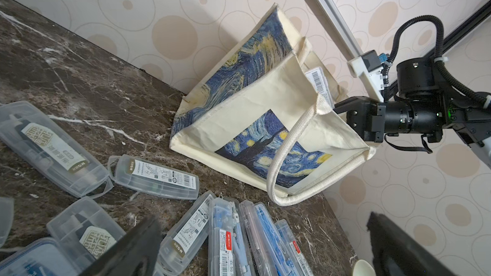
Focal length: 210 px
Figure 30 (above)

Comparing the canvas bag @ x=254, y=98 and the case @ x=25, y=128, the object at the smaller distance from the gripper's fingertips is the canvas bag.
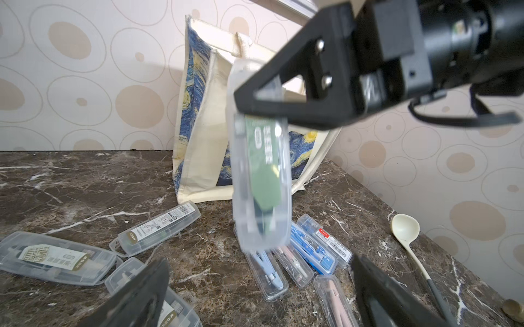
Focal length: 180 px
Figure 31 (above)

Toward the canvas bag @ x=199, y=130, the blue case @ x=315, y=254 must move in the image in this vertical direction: up.
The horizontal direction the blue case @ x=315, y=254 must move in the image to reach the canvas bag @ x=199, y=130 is left.
